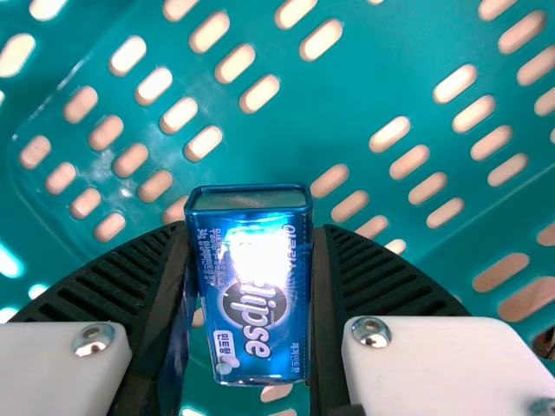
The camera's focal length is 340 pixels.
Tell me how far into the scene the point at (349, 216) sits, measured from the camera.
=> About 18.4 centimetres
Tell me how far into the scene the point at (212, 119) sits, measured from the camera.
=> About 17.0 centimetres
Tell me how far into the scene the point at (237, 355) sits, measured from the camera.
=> About 12.5 centimetres
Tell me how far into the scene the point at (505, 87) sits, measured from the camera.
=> About 16.3 centimetres
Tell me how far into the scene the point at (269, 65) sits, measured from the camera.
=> About 16.3 centimetres
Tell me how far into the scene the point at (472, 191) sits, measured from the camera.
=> About 17.9 centimetres
